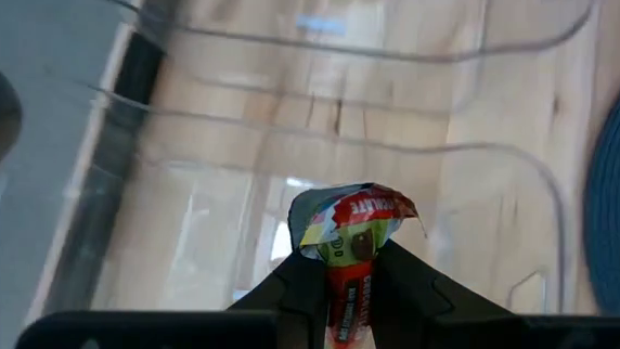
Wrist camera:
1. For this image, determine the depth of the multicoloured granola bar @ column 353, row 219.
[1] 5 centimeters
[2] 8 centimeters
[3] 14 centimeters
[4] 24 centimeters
2
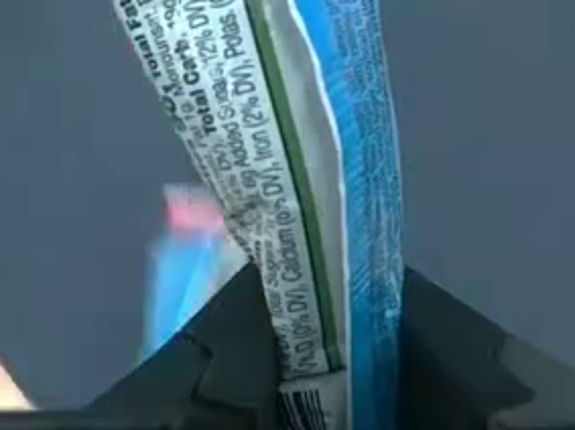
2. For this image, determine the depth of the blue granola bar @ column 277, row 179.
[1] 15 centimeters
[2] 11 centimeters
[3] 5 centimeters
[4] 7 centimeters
4
